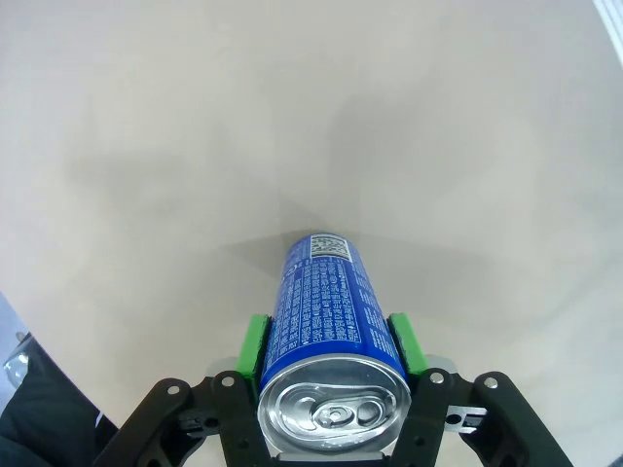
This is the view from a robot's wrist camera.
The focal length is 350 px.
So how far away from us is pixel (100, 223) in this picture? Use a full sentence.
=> Pixel (100, 223) is at a depth of 0.228 m.
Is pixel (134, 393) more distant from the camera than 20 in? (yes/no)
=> no
